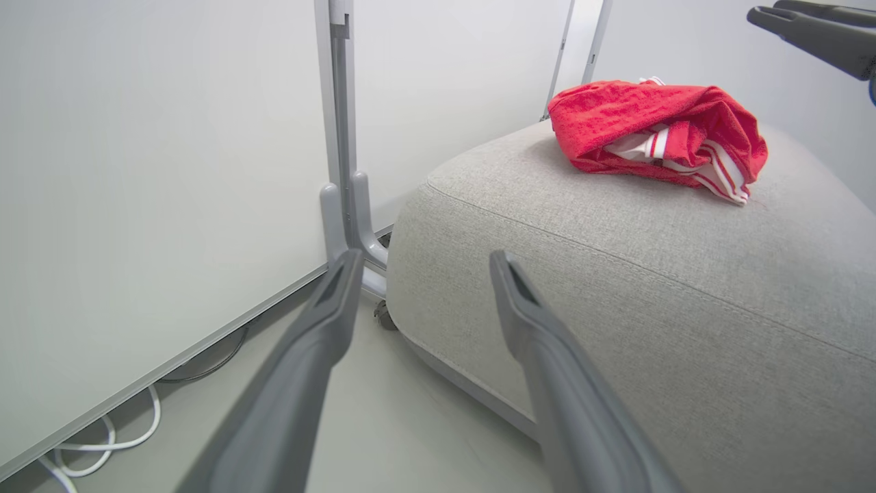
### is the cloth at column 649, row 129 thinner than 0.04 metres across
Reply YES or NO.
NO

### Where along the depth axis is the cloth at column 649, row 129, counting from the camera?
0.339 metres

